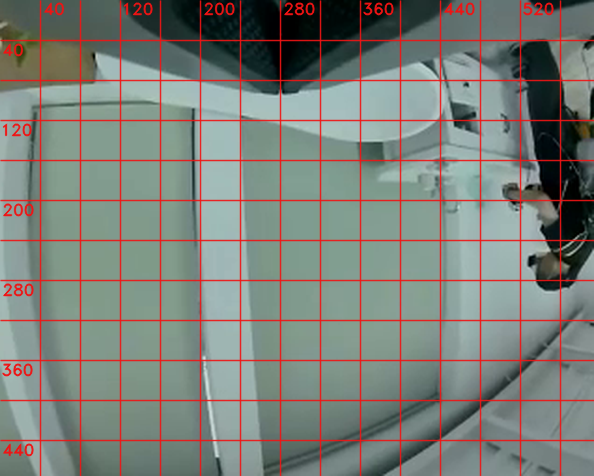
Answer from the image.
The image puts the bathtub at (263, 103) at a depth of 1.23 meters.
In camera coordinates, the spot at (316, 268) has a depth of 1.61 meters.
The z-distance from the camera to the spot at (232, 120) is 1.27 meters.
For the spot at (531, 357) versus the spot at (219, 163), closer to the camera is the spot at (219, 163).
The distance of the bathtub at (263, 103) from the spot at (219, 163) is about 0.35 meters.
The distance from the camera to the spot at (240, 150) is 1.29 meters.
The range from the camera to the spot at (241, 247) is 1.30 meters.
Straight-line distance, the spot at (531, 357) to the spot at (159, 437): 3.69 meters.
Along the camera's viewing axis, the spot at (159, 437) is 1.21 meters out.
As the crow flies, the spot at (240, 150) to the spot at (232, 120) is 0.15 meters.
